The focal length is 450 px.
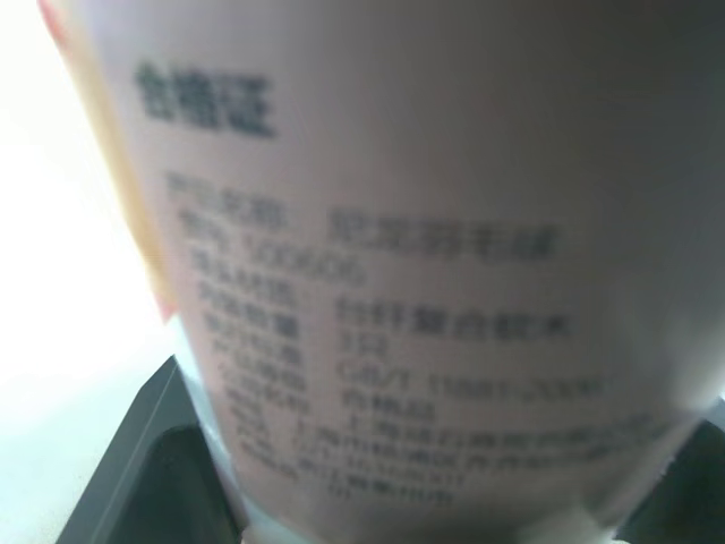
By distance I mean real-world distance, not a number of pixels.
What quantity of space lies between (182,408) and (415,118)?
5.1cm

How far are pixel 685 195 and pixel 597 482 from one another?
1.70 inches

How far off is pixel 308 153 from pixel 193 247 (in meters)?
0.019

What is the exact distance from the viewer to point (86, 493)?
0.178 feet

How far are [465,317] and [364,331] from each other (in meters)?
0.011

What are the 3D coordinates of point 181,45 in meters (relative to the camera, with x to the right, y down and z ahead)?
(-0.016, -0.019, 0.038)

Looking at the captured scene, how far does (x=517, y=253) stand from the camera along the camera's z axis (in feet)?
0.134

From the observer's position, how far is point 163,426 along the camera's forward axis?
2.39 inches

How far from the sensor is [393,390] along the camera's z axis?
51mm

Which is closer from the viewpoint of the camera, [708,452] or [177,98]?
[177,98]

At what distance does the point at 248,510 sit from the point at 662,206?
0.065 meters

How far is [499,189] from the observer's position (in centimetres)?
3.9

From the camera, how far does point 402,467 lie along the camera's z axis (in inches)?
2.28

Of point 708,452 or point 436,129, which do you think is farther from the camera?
point 708,452

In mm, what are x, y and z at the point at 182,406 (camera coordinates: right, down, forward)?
(-26, 19, 63)

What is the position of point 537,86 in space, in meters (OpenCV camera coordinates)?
(0.014, -0.015, 0.035)

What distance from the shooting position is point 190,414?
6.2 centimetres

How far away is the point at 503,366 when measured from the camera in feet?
0.155

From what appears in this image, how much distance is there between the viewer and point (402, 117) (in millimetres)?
37
